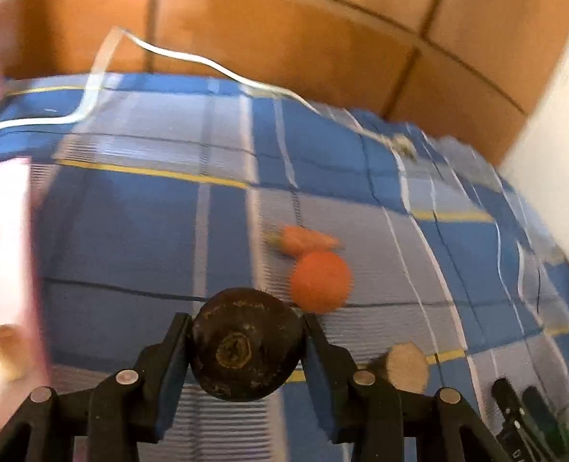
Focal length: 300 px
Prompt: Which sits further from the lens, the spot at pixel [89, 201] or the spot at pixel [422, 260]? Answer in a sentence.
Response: Of the spot at pixel [422, 260] and the spot at pixel [89, 201], the one farther from the camera is the spot at pixel [422, 260].

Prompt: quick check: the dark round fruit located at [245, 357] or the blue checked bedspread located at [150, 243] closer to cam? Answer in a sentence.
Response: Between the dark round fruit located at [245, 357] and the blue checked bedspread located at [150, 243], the one more in the foreground is the dark round fruit.

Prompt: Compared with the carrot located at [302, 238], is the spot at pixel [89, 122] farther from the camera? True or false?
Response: true

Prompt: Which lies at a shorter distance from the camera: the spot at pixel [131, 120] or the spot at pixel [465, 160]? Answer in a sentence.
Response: For the spot at pixel [131, 120] versus the spot at pixel [465, 160], closer to the camera is the spot at pixel [131, 120].

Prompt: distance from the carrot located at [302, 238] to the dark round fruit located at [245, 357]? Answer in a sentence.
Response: The distance separating the carrot located at [302, 238] and the dark round fruit located at [245, 357] is roughly 0.126m.

